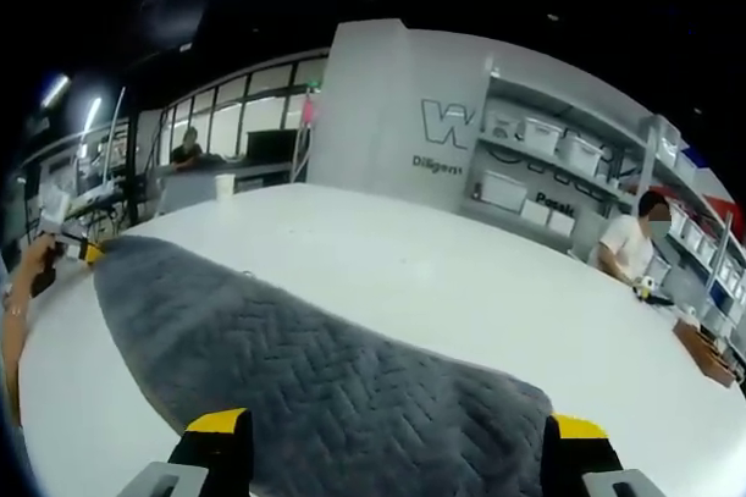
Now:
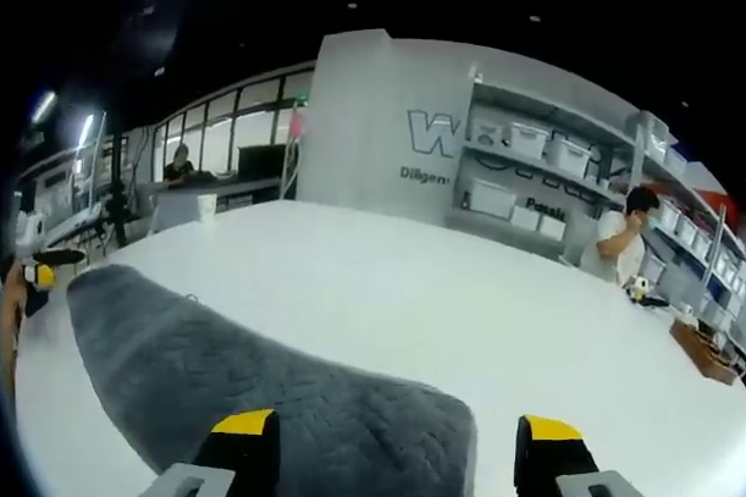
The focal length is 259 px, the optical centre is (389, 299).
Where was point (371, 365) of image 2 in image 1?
[419, 341]
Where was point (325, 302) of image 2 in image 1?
[363, 280]
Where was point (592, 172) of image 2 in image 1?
[603, 171]
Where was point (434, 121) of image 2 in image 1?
[447, 112]
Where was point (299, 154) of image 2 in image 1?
[311, 140]
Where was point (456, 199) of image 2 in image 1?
[467, 190]
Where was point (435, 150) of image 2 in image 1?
[448, 141]
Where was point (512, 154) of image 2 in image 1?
[524, 148]
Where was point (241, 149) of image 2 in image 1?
[250, 134]
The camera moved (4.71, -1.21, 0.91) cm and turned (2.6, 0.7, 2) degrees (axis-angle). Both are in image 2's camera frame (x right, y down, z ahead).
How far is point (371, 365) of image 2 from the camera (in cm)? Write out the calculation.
In image 1: (419, 341)
Lens distortion: small
With the camera's turn undone = (419, 341) rotated by (-2.6, -0.7, -2) degrees = (418, 352)
Parallax in x = 418 − 371 = 47 px
Pixels from centre = 418 − 389 = 29 px
Depth = (focal length × move right − pixels from centre × move ahead) ÷ parallax = (259 × 4.71 − 29 × 0.91) ÷ 47 = (1219.89 − 26.39) ÷ 47 = 1193.5 ÷ 47 = 25.4 cm
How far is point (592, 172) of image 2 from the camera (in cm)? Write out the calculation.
In image 1: (603, 171)
Lens distortion: too large to triangulate
Depth ≈ 179.2 cm
